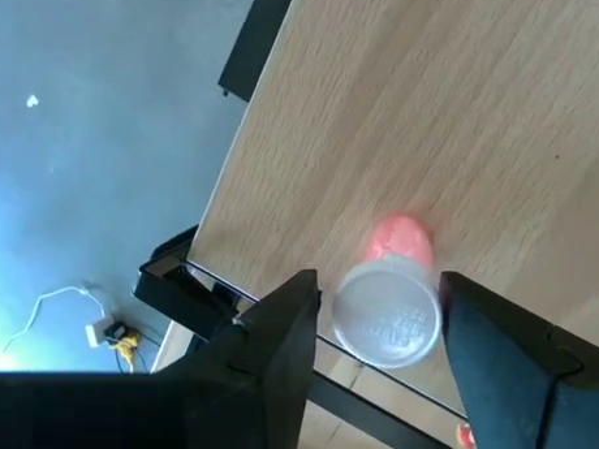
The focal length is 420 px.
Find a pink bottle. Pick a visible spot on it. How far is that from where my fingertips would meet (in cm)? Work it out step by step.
Where the fingertips would meet: pixel (387, 292), depth: about 11.0 cm
Pink bottle: pixel (387, 293), depth: about 10.2 cm
Forward = object depth - fingertip depth = 10.2 - 11.0 = -0.8 cm
Right of the fingertips: about -0.1 cm
Down from the fingertips: about -0.1 cm
Distance = sqrt(forward^2 + right^2 + down^2) = sqrt((-0.8)^2 + (-0.1)^2 + (-0.1)^2) = 0.8 cm
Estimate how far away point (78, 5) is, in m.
1.162
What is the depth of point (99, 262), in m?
1.349
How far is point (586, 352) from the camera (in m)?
0.065
